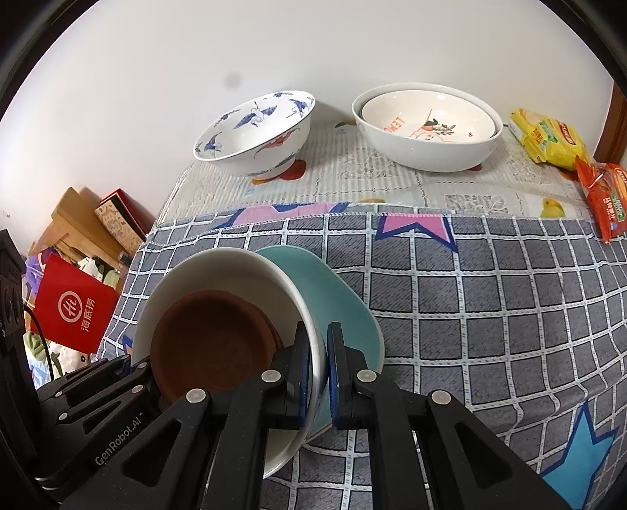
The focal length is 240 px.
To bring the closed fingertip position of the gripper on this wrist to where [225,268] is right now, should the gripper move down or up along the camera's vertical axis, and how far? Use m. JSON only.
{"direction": "up", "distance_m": 0.036}

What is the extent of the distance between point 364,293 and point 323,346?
0.371 ft

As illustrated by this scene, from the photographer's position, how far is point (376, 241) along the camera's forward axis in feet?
0.725

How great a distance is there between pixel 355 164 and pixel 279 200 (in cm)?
10.9

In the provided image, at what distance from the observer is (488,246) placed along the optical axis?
0.193 m

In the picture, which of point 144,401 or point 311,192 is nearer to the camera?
point 144,401

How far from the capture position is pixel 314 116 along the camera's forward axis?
357 mm

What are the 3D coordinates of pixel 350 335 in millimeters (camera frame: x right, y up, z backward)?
(21, -45, -154)

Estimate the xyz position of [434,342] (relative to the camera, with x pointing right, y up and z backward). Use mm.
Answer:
(92, -60, -170)

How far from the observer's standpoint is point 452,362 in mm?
158

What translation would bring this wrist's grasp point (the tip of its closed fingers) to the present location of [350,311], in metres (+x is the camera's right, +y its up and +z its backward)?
(0.020, 0.006, -0.033)

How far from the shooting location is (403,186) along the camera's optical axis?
25.6 cm

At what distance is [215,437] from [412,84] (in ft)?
1.452

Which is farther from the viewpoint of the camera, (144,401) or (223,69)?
(223,69)

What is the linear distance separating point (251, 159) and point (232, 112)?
0.162 m

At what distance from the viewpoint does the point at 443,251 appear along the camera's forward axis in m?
0.205

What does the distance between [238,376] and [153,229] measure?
0.341 metres

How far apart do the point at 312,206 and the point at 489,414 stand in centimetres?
25.9

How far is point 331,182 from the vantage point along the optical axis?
11.26 inches

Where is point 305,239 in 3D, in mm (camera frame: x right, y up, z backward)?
(-13, 28, -239)

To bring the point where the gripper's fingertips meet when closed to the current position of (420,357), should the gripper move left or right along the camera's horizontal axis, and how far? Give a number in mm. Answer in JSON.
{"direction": "right", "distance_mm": 77}

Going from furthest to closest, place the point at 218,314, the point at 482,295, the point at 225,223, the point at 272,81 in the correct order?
the point at 272,81
the point at 225,223
the point at 482,295
the point at 218,314

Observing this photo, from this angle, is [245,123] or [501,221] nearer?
[501,221]

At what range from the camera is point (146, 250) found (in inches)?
12.26

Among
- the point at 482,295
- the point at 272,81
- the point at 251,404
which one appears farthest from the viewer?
the point at 272,81

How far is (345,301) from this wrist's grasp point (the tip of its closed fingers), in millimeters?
43

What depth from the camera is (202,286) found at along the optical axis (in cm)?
13.6
